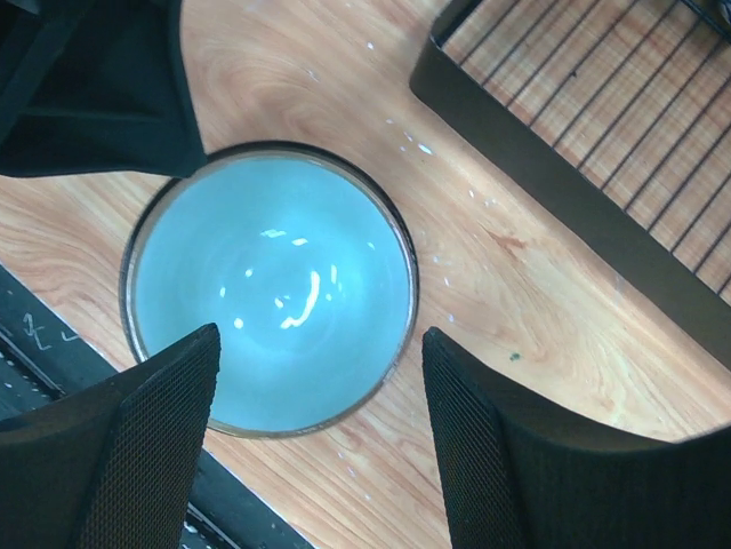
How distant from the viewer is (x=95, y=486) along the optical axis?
73 mm

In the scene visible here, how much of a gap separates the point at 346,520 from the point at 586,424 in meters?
0.227

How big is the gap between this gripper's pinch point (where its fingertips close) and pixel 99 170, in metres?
0.088

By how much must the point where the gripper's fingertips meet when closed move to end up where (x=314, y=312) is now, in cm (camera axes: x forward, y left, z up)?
(10.0, 1.2, -0.1)

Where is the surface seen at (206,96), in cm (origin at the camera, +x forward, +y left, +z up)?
(27.9, 9.3, 10.3)

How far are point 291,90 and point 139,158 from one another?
0.478 ft

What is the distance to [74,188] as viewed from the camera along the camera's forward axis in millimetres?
266

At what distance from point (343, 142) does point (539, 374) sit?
0.178 meters

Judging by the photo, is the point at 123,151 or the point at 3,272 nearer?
the point at 123,151

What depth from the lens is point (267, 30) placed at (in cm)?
28.6

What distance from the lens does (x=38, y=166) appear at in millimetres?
132

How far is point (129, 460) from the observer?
85 mm

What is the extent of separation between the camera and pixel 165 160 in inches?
6.61

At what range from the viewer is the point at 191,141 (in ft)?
0.544

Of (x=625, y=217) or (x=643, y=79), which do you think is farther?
(x=643, y=79)

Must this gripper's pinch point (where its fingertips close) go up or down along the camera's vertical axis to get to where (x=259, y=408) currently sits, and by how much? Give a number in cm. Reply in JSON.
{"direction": "down", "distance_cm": 4.1}

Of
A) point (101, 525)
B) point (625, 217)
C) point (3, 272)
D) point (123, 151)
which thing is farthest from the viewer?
point (3, 272)

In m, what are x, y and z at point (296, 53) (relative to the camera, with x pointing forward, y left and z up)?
(0.287, 0.041, 0.131)

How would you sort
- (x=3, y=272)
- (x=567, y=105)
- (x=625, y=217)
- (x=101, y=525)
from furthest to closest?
(x=567, y=105)
(x=3, y=272)
(x=625, y=217)
(x=101, y=525)

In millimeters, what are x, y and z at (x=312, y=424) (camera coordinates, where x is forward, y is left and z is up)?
(207, 23, -64)

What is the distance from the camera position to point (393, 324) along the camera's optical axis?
0.217 m

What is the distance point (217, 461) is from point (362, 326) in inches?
4.68

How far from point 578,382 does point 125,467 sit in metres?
0.271

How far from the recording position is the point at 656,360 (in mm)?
302

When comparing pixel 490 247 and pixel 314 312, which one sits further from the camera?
pixel 490 247

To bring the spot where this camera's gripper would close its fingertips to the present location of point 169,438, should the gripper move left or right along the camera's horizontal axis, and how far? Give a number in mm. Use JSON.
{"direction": "left", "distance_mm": 29}
